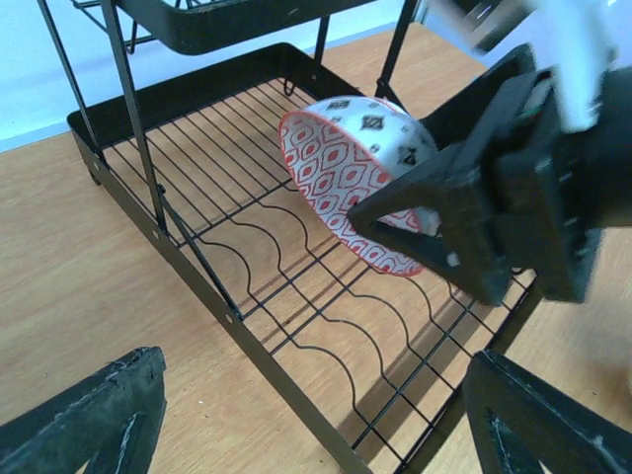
Left/right offset of the red-and-white patterned bowl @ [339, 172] with respect to the end effector in millimeters? Return JSON. Use signs: + is right. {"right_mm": 15}
How far must you still advance to be level with the red-and-white patterned bowl in millimeters? Return JSON. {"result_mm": 196}
